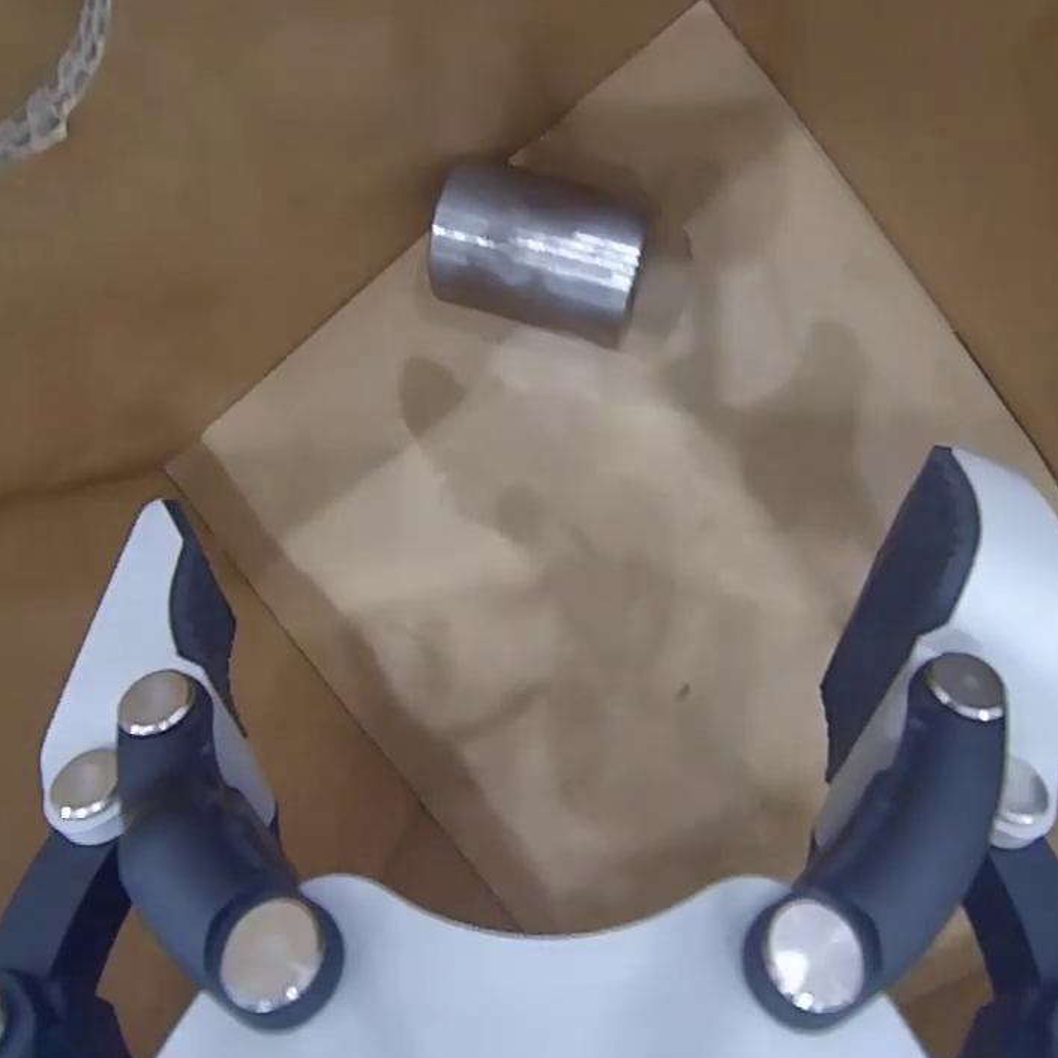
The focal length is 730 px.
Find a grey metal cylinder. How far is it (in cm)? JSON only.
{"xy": [521, 243], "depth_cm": 18.0}
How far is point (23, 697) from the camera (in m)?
0.154
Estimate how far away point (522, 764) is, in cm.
23.2
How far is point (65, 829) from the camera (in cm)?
7.3
